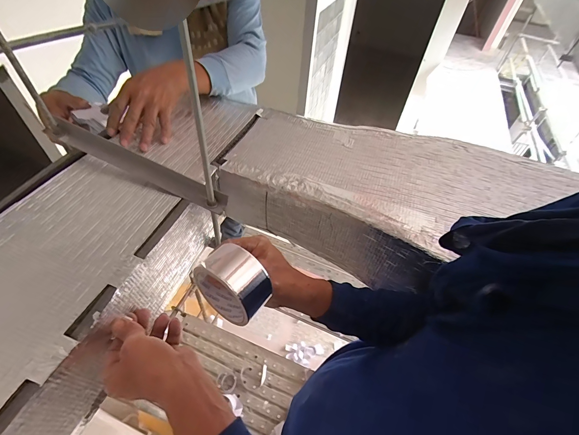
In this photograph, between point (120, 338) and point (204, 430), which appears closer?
point (204, 430)

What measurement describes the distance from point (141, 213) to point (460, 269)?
1.398 feet

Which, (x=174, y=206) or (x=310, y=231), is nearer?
(x=174, y=206)

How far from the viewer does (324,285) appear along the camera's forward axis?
0.41 m

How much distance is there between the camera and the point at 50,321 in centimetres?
34.0

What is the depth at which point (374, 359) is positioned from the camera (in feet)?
1.16

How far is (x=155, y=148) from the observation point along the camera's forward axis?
0.55 m

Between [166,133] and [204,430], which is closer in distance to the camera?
[204,430]

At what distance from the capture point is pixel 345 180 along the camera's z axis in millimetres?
506

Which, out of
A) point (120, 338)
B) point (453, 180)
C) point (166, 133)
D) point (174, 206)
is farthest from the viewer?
point (166, 133)

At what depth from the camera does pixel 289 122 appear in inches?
24.84

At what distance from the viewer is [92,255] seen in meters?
0.40

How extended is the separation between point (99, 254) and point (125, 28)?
25.61 inches

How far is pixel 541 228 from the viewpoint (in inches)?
8.82

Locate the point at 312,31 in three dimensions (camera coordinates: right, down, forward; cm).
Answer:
(18.0, -148.5, 231.6)

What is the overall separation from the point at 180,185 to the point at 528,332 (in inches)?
17.90

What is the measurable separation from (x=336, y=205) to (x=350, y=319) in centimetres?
17.4

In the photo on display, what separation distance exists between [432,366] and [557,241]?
0.14m

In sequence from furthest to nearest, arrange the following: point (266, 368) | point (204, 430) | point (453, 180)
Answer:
point (266, 368) > point (453, 180) > point (204, 430)

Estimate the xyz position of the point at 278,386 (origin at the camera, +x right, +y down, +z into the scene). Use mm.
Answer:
(-53, 823, 1415)

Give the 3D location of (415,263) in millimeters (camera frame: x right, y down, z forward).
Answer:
(187, 69, 432)

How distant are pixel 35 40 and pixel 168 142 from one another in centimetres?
31.1

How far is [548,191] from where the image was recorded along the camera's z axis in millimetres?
506
